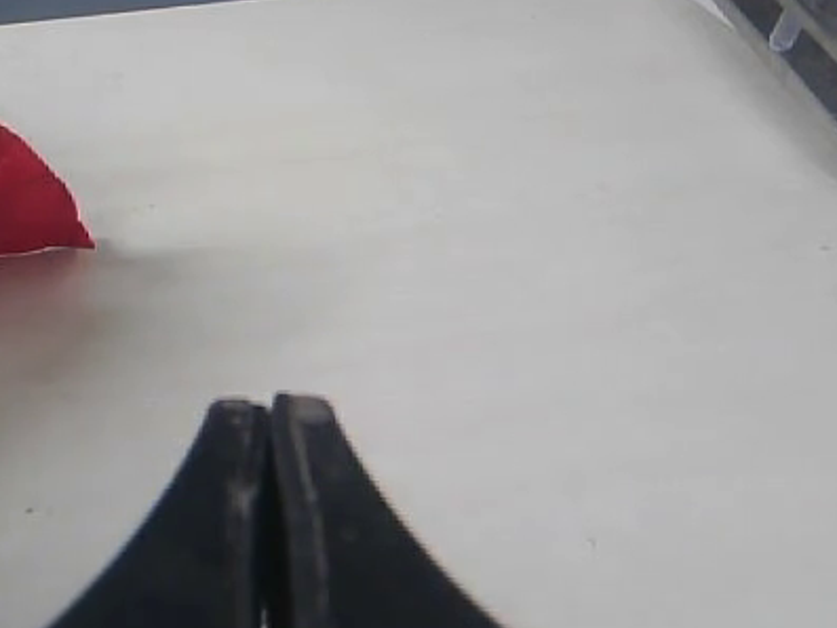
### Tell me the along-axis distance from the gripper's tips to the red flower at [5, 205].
~28.9 centimetres.

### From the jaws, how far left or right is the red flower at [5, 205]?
Left by 10.5 centimetres.

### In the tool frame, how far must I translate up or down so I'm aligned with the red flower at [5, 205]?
Down by 7.7 centimetres.

